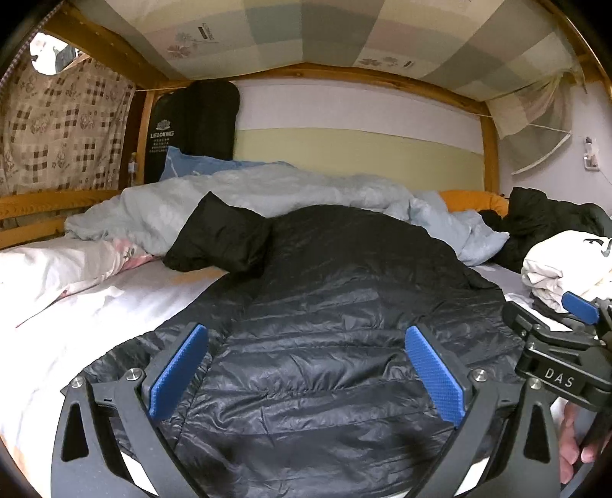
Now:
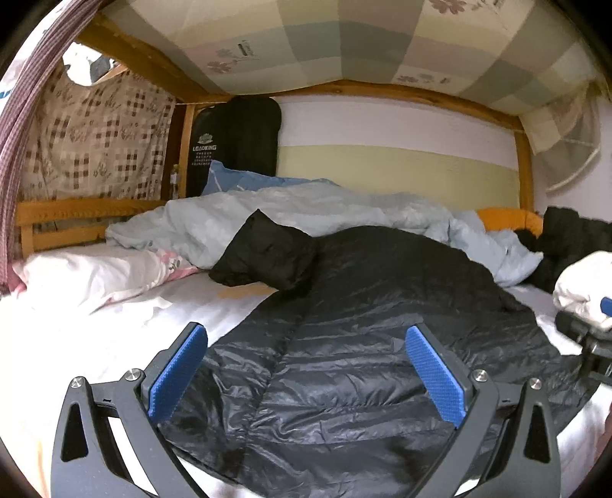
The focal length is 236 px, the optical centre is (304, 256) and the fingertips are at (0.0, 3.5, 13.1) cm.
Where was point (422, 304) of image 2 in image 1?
[377, 280]
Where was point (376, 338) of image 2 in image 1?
[326, 316]
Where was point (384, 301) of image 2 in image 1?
[336, 277]
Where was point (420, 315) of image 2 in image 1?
[375, 290]
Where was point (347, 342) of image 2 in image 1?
[294, 321]
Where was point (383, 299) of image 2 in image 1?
[335, 275]
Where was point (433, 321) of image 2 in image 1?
[390, 297]
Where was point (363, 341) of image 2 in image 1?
[312, 319]
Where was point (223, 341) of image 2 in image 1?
[166, 325]
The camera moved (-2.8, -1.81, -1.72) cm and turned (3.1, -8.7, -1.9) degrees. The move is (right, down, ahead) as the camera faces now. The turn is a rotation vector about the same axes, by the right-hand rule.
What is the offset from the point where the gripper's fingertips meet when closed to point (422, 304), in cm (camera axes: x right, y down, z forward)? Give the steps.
Same point in image 1: (377, 280)
Lens distortion: too large to triangulate
Depth by eye ≈ 31.5 cm
Right of the camera ≈ 17.5 cm
Down from the camera ≈ 7.2 cm
Offset = (right, down, depth) - fingertips = (17.5, 7.2, 31.5) - (0.0, 3.5, 13.1) = (17.5, 3.7, 18.4) cm
Is that point where the fingertips would close? no
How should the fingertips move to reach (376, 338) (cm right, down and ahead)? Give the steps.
Same point in image 1: (326, 316)
Lens distortion: too large to triangulate
Depth by eye ≈ 27.2 cm
Right of the camera ≈ 8.9 cm
Down from the camera ≈ 10.3 cm
Offset = (right, down, depth) - fingertips = (8.9, 10.3, 27.2) - (0.0, 3.5, 13.1) = (8.9, 6.8, 14.1) cm
Is that point where the fingertips would close? no
